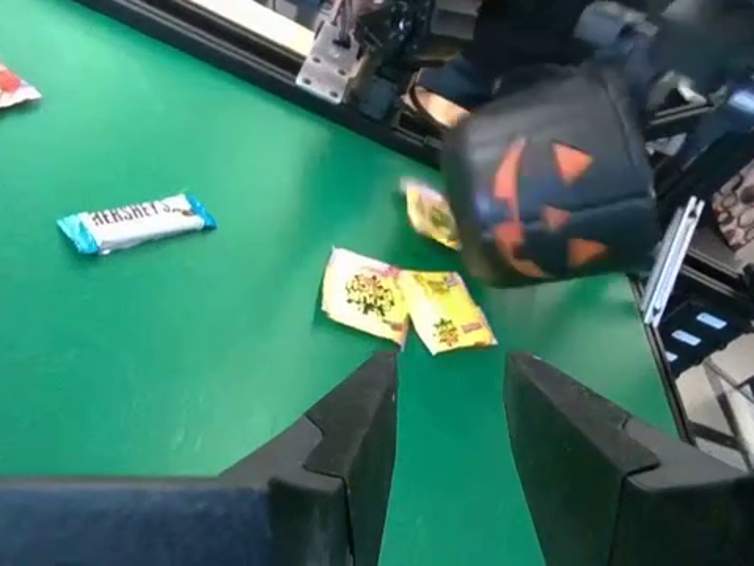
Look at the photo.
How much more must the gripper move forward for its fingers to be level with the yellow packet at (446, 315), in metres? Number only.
0.287
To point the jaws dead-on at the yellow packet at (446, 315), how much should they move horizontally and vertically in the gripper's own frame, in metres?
right by 0.019, down by 0.108
